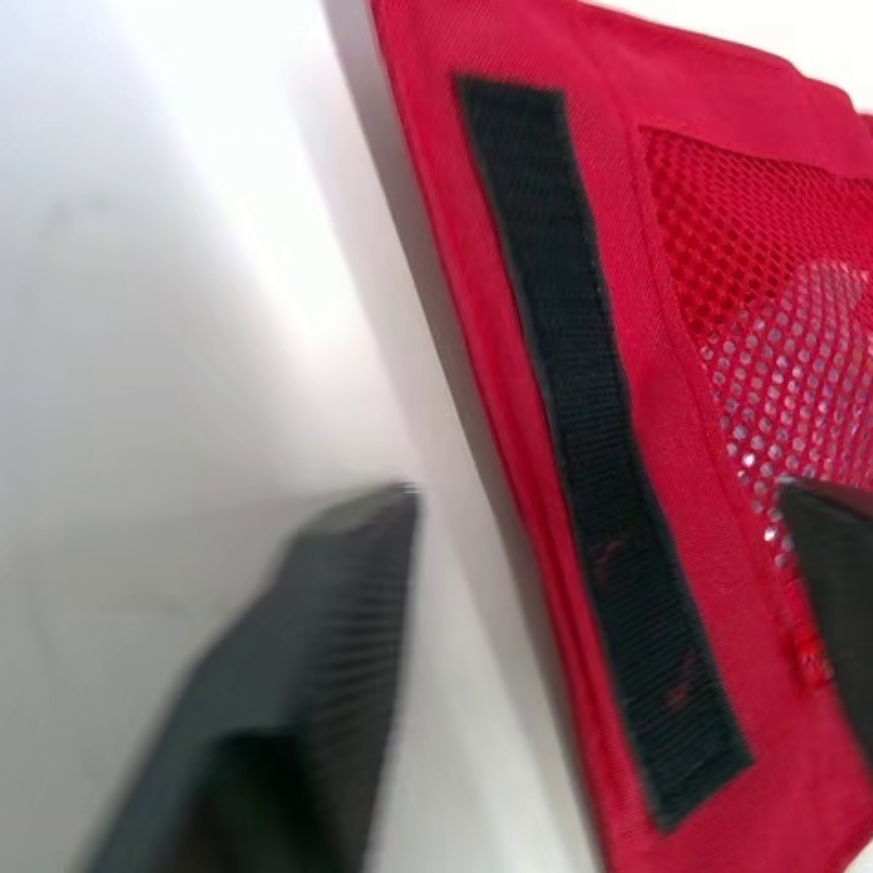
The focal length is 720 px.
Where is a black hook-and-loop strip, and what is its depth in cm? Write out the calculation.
Location: (598, 472)
Edge pixels: (500, 83), (703, 800)
Span in pixels = sqrt((703 - 500)**2 + (800 - 83)**2) = 745 px
Physical span ~ 11.7 cm
Distance = focal length * physical span / span in pixels = 720 * 11.7 / 745 = 11.3 cm
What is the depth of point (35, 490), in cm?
7.9
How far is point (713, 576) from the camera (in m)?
0.119
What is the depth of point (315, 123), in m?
0.104
